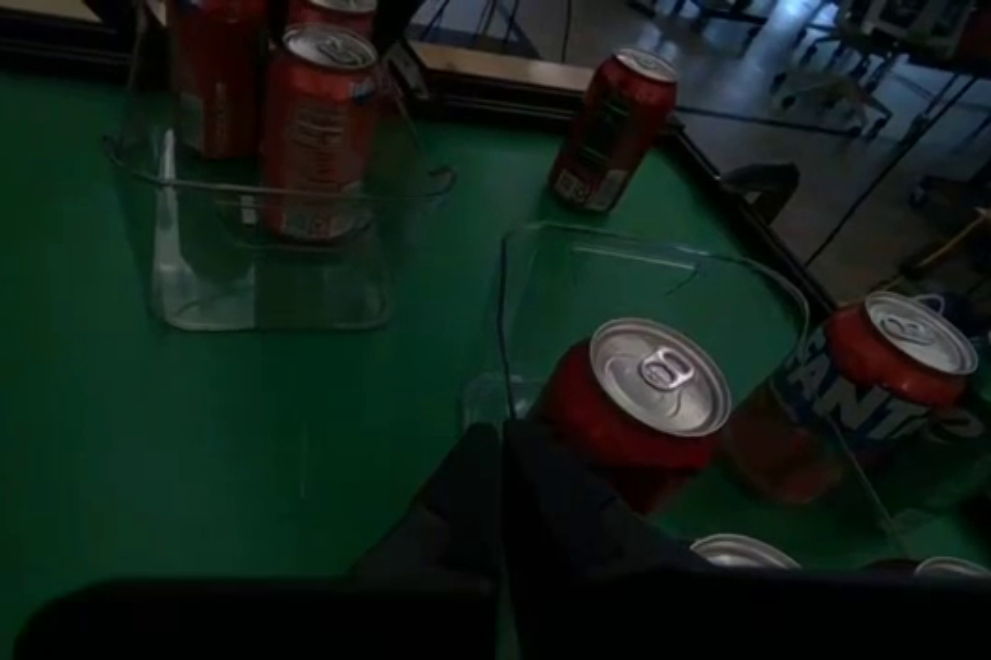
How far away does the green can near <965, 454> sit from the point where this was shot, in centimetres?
30.8
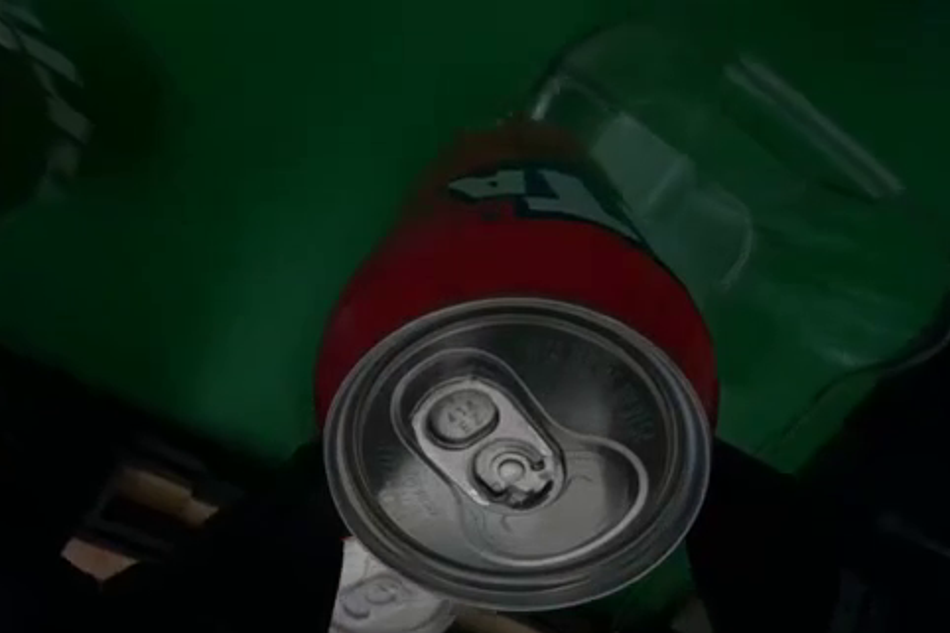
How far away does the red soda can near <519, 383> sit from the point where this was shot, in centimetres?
8.5
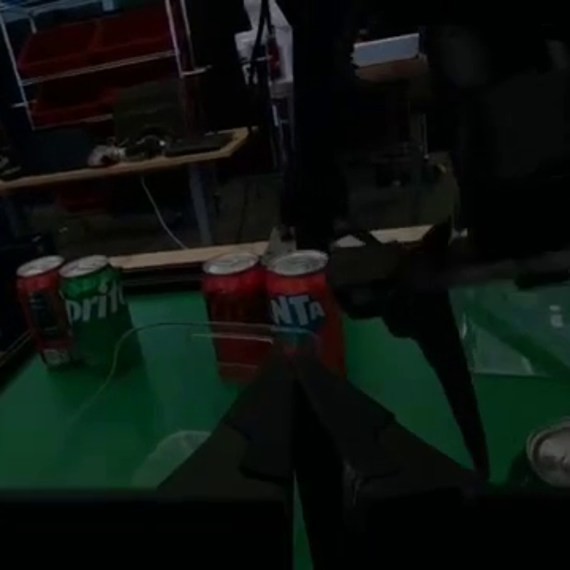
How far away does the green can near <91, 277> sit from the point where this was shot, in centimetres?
54.6
